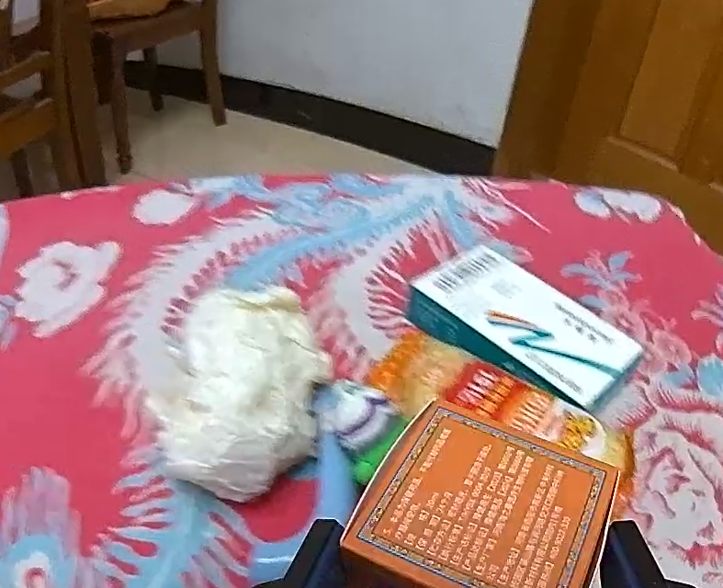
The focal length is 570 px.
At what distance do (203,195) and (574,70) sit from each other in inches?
51.42

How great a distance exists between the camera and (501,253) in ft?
0.96

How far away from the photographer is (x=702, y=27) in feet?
3.67

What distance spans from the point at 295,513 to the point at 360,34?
1.54 m

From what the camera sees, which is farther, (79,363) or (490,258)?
(490,258)

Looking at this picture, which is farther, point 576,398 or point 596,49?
point 596,49

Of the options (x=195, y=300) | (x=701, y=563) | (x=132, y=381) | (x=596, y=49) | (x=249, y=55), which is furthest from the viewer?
(x=249, y=55)

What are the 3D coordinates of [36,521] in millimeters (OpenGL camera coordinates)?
(-116, -70, -161)

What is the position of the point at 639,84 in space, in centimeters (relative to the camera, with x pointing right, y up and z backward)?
(69.3, 58.0, -129.8)

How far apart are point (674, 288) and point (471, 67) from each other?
1.23m

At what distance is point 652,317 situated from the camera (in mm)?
259

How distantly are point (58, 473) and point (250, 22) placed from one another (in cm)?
176.2

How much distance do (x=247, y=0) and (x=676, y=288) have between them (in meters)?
1.72

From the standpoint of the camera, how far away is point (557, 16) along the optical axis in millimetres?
1149

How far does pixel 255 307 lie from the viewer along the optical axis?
17.5cm

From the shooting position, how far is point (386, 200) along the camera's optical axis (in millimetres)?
327

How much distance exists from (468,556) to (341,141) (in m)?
1.68

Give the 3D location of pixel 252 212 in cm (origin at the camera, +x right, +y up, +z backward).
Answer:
(-6.1, 4.6, -30.9)

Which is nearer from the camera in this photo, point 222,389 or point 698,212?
point 222,389

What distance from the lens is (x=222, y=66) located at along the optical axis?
5.927 ft

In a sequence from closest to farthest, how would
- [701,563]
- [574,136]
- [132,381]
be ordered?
[701,563] → [132,381] → [574,136]

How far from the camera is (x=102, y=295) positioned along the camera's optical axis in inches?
9.95

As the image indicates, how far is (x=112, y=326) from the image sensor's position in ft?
0.78
